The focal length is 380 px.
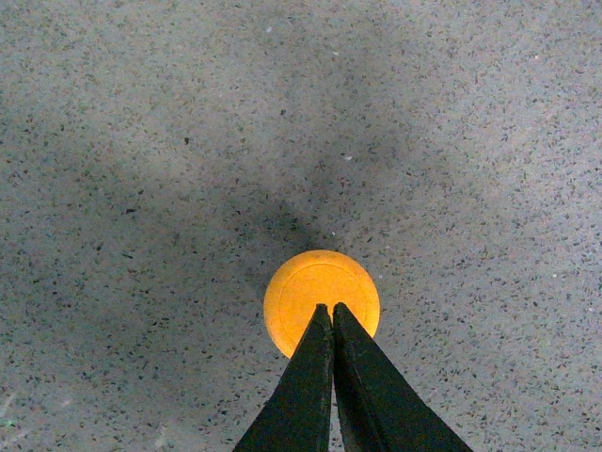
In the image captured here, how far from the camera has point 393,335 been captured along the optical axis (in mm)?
183

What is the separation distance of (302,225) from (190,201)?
0.195 ft

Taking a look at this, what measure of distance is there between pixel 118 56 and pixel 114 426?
0.193 m

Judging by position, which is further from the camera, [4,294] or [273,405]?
[4,294]

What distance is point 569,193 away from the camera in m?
0.203

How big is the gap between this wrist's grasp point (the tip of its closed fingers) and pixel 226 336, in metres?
0.095

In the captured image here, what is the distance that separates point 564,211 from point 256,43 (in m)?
0.195

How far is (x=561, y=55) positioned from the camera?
0.222 m

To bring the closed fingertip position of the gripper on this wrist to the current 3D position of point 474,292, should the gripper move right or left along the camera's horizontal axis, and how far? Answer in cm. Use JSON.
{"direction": "right", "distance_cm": 8.0}

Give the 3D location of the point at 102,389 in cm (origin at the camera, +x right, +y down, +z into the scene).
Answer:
(-9.3, 7.4, 17.3)

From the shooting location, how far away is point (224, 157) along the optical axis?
20.0 centimetres

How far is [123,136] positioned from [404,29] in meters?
0.173

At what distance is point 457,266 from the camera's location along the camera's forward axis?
19.1 centimetres

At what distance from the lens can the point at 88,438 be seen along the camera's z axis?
0.168m

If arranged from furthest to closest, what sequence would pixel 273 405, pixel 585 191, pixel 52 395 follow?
pixel 585 191 → pixel 52 395 → pixel 273 405

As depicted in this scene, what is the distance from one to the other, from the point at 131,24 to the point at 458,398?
0.268 meters

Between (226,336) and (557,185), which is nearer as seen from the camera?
(226,336)

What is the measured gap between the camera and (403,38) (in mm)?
220

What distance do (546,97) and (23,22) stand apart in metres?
0.303

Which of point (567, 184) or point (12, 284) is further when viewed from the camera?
point (567, 184)

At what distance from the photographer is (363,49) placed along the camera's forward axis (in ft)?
0.712

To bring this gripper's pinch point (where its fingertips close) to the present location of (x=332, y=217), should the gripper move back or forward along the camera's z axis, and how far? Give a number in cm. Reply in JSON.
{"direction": "forward", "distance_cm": 9.4}

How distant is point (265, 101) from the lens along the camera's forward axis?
0.208 m

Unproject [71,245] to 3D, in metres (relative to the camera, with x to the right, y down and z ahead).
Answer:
(-0.115, 0.007, 0.186)

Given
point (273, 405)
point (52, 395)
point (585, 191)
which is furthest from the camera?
point (585, 191)

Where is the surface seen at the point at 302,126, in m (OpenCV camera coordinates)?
(0.001, -0.057, 0.205)

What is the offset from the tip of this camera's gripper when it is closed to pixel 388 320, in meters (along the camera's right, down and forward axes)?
(0.035, 0.022, 0.084)
